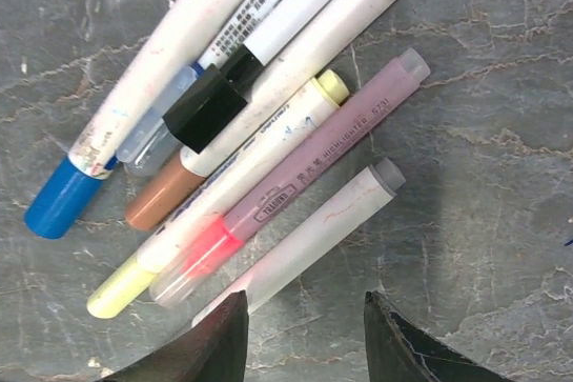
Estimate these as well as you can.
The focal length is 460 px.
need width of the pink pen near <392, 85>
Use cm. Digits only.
1.1
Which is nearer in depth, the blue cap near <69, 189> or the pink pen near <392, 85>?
pink pen
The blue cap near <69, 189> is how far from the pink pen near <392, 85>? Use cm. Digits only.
11.3
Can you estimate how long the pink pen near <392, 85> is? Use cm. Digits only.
11.9
